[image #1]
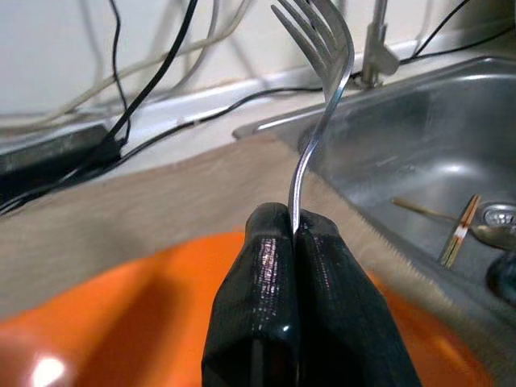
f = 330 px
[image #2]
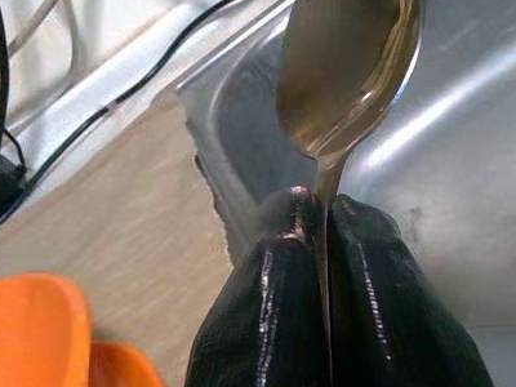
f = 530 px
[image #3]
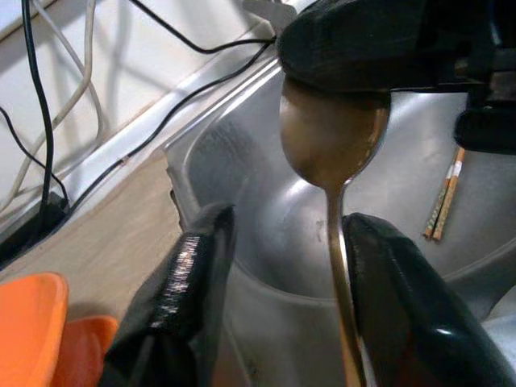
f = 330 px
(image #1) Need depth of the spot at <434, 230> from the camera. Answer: 520 mm.
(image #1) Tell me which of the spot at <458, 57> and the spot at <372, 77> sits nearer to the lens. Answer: The spot at <372, 77>.
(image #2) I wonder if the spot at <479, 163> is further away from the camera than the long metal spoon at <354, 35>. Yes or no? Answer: Yes.
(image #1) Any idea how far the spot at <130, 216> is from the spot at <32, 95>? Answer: 196 mm.
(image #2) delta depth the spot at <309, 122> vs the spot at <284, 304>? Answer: 57 mm.
